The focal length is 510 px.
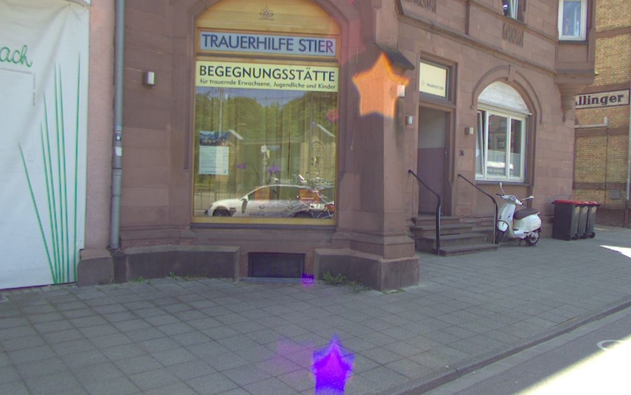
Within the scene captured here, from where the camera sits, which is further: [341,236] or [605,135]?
[605,135]

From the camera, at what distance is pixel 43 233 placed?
19.6 ft

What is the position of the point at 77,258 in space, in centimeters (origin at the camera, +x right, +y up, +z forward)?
(-291, -71, 623)

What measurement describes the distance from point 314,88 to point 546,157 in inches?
369

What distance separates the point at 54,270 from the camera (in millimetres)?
6049

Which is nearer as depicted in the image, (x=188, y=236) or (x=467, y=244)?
(x=188, y=236)

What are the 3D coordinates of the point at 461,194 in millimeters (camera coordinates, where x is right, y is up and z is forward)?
(3303, 67, 11525)

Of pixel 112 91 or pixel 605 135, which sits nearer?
pixel 112 91

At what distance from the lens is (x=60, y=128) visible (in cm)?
606

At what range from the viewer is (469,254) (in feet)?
32.4

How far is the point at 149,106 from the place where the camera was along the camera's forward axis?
677cm

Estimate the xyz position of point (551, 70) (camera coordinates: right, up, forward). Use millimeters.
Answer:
(6554, 3389, 14122)

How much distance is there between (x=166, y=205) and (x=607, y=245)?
10902 millimetres

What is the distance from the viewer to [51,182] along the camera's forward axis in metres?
6.01

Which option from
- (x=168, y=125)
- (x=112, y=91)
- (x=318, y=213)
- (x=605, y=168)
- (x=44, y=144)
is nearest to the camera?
(x=44, y=144)

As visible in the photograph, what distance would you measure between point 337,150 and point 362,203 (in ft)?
2.81

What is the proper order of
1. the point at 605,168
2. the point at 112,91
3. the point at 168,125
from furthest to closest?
the point at 605,168 > the point at 168,125 > the point at 112,91

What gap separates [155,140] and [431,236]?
5.66 meters

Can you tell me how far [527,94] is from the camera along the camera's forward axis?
13582 mm

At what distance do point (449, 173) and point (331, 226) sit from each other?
16.4ft

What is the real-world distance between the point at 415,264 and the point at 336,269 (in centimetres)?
206

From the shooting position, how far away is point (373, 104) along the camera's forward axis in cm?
701

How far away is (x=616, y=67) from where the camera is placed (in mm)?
19949
